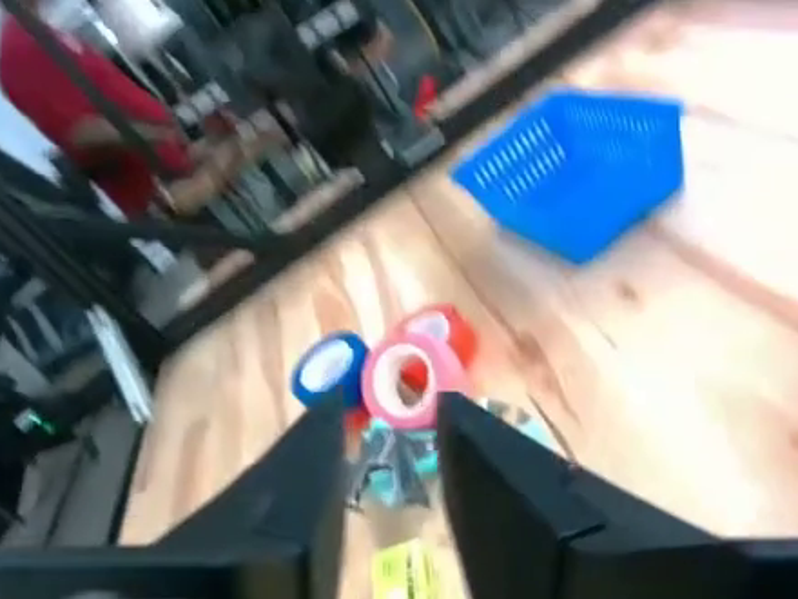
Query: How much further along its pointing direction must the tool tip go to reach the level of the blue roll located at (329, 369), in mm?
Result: 279 mm
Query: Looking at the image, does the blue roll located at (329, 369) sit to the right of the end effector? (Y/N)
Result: N
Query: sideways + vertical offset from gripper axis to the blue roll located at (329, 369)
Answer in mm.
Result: 24 mm left, 117 mm down
